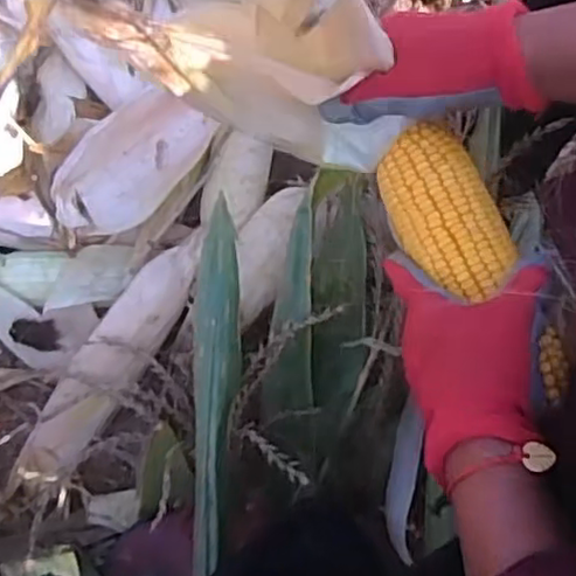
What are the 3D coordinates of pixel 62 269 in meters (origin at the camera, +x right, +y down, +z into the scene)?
(-0.206, -0.020, 0.702)

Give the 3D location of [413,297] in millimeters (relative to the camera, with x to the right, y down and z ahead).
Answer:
(72, 4, 420)

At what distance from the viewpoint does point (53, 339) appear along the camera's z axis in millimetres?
704

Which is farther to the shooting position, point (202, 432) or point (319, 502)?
point (319, 502)

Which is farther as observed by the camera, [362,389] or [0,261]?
[0,261]

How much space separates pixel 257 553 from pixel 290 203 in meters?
0.304

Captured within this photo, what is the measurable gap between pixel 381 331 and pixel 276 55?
304 millimetres

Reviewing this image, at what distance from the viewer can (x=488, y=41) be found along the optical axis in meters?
0.393

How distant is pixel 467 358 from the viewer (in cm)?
37.0

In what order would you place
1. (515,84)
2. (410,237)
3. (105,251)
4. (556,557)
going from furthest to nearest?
(105,251) → (410,237) → (515,84) → (556,557)

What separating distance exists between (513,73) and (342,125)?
10.9 centimetres

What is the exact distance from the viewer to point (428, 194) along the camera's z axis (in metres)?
0.438

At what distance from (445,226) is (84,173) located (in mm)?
400

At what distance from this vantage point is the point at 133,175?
0.715 meters

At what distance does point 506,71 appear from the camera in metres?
0.394

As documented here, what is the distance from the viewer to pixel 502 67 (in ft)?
1.288

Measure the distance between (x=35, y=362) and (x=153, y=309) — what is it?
127 millimetres

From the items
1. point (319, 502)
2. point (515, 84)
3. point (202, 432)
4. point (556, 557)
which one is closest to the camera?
point (556, 557)

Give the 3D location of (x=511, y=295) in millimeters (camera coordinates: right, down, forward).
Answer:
(119, 3, 384)

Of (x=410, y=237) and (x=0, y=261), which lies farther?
(x=0, y=261)

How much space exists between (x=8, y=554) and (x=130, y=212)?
30.9 centimetres

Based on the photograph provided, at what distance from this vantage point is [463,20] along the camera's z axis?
0.400 m

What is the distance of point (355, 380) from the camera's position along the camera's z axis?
64.8 cm
